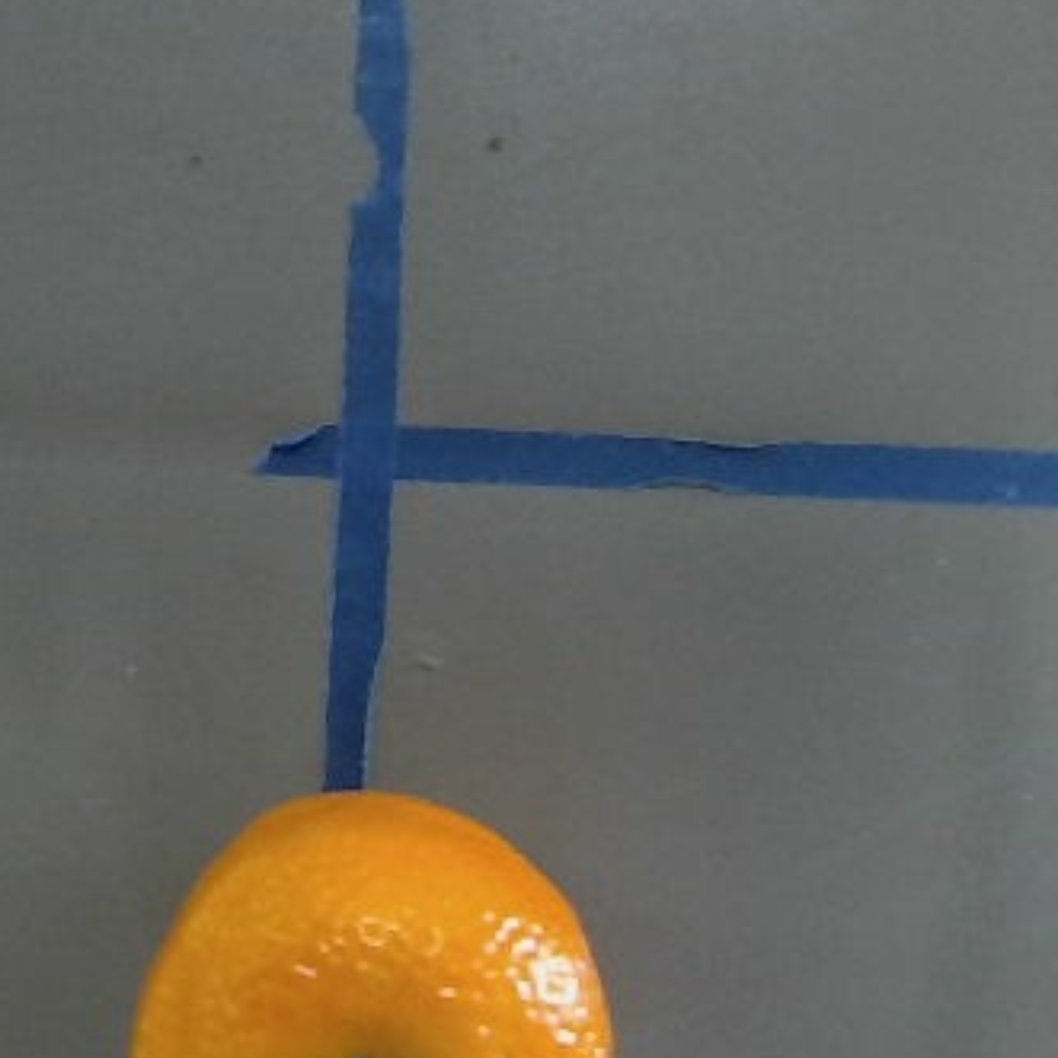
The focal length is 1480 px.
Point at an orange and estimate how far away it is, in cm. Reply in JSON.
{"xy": [375, 1030], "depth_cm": 20.2}
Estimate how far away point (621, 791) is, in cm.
26.0
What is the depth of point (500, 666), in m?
0.262
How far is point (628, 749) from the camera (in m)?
0.260
